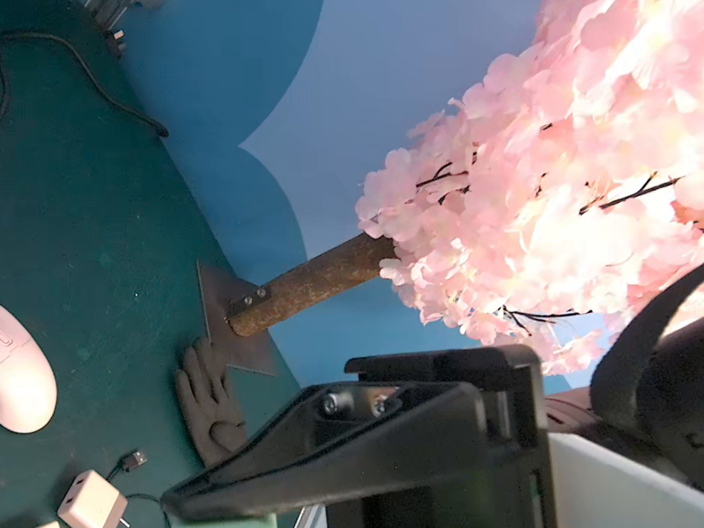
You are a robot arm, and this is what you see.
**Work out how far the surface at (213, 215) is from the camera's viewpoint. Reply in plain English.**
Close to 73.9 centimeters.

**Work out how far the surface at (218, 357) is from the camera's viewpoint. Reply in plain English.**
Close to 55.7 centimeters.

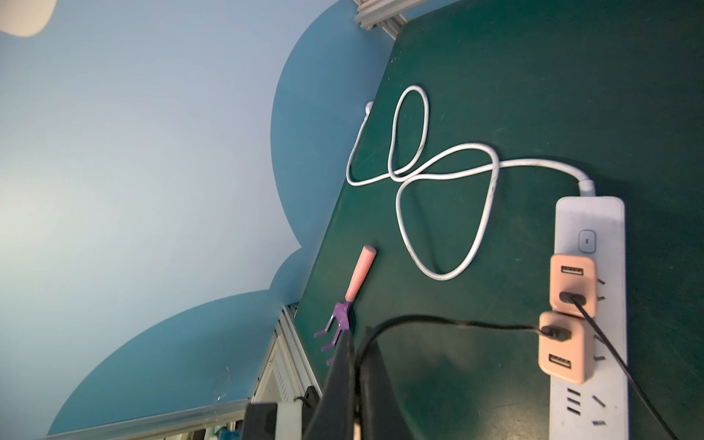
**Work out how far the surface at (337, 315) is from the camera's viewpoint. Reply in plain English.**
Close to 47.8 centimeters.

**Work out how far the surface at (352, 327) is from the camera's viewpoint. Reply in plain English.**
Close to 45.1 centimeters.

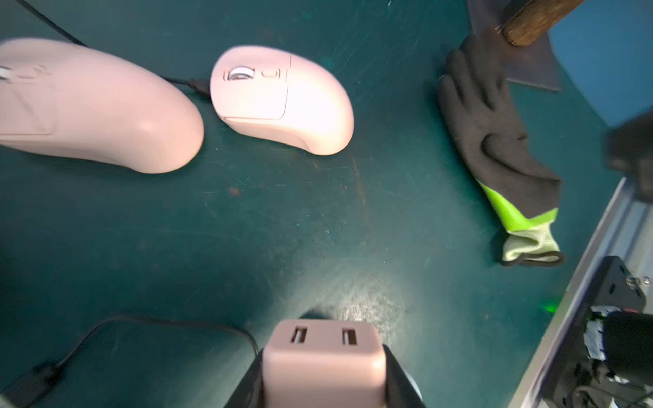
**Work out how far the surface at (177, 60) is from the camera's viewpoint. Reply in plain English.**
Close to 16.5 centimeters.

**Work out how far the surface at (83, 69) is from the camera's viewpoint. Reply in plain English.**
Close to 11.8 centimeters.

